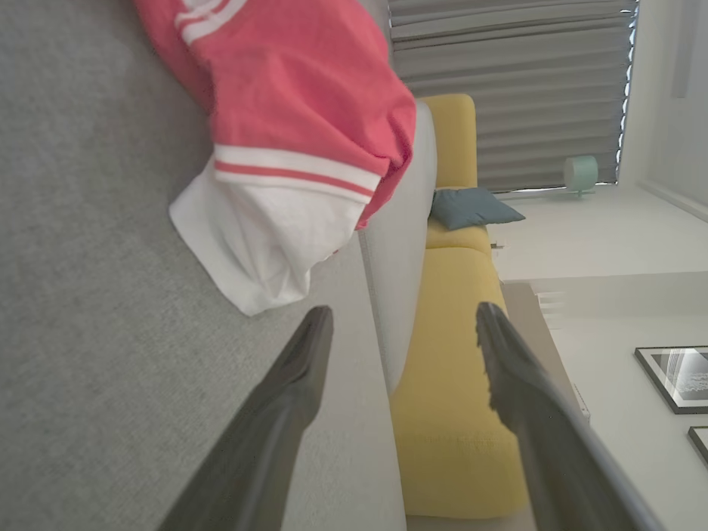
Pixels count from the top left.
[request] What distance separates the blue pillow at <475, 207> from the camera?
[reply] 195 cm.
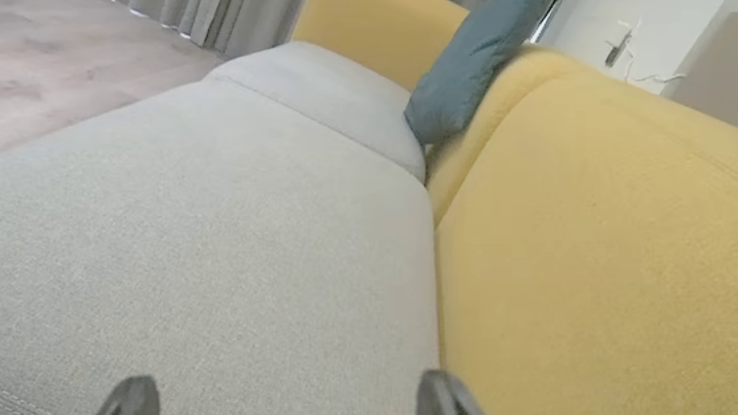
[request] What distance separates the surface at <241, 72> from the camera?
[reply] 155 cm.
